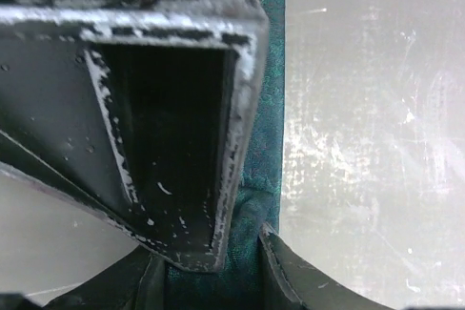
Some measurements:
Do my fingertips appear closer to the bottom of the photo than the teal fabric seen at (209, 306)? no
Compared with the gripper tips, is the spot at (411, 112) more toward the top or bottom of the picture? top
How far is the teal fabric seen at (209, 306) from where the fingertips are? 0.034 m
